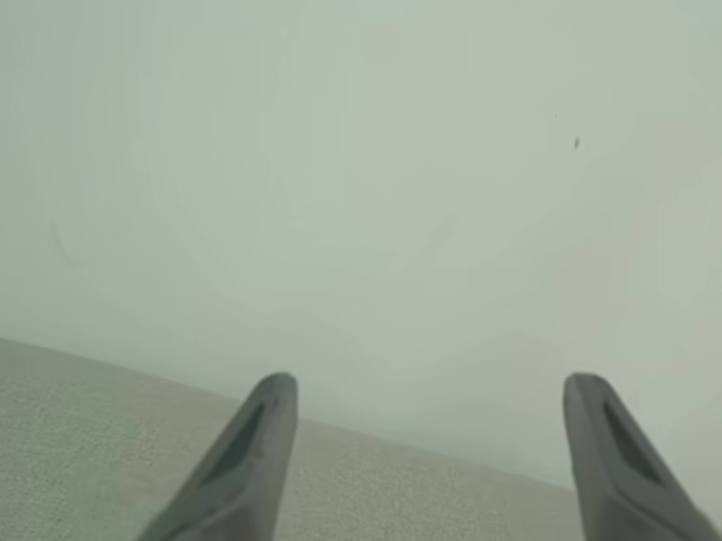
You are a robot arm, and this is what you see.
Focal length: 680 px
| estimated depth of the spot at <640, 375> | 24 inches. |
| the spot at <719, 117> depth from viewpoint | 21 inches. |
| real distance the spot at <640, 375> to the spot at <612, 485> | 23 inches. |
